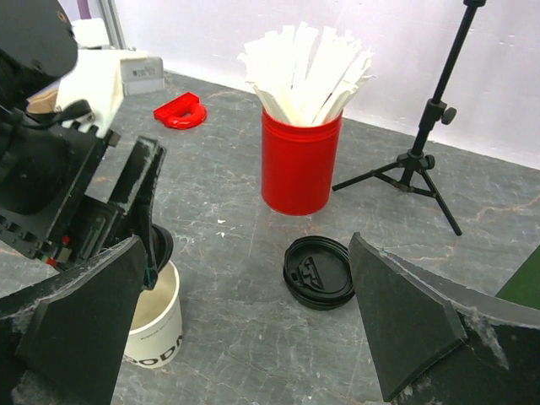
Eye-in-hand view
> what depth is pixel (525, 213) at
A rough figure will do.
22 inches
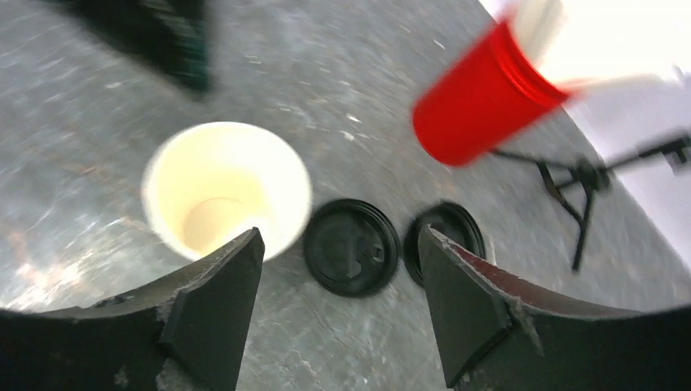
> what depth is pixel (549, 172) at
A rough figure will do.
18 inches
